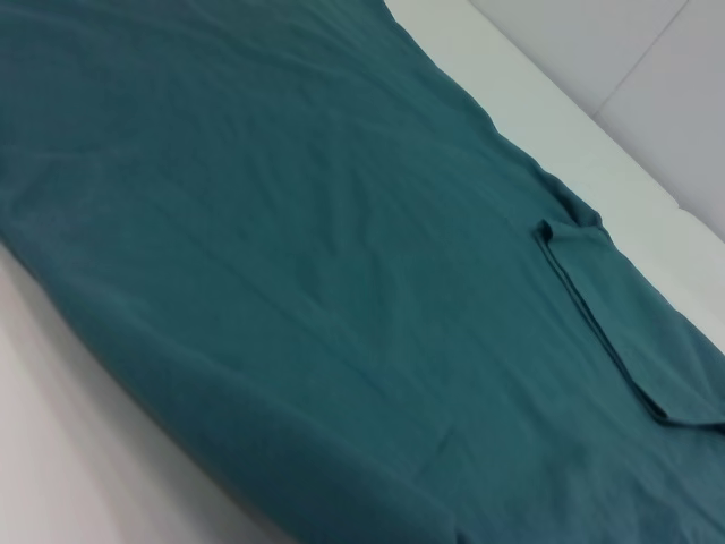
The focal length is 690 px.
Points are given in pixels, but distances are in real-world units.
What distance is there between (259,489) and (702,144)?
2.856 ft

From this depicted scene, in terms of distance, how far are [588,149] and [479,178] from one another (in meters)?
0.374

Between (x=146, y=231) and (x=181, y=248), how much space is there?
0.016 metres

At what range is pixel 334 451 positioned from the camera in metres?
0.247

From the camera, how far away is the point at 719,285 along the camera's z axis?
719mm

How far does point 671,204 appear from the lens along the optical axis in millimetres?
884

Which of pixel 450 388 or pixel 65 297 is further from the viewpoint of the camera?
pixel 450 388

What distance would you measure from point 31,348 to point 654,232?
26.06 inches

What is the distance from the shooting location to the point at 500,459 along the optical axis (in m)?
0.303

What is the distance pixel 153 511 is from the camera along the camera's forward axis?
21.1cm

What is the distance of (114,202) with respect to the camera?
293 mm

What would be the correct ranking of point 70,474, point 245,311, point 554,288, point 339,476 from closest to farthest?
point 70,474
point 339,476
point 245,311
point 554,288

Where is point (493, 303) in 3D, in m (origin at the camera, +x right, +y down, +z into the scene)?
(0.081, 0.015, 0.407)

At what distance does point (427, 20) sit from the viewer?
90.8 centimetres

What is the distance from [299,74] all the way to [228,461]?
0.357 m

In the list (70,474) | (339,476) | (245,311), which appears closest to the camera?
(70,474)

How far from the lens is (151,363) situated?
239 mm

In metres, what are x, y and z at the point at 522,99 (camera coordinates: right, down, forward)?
(0.210, -0.224, 0.872)

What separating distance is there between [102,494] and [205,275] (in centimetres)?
10.6

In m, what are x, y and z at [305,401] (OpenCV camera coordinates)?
(-0.019, 0.048, 0.265)

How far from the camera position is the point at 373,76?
607 millimetres

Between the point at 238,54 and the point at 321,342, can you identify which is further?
the point at 238,54

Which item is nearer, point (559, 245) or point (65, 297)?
point (65, 297)
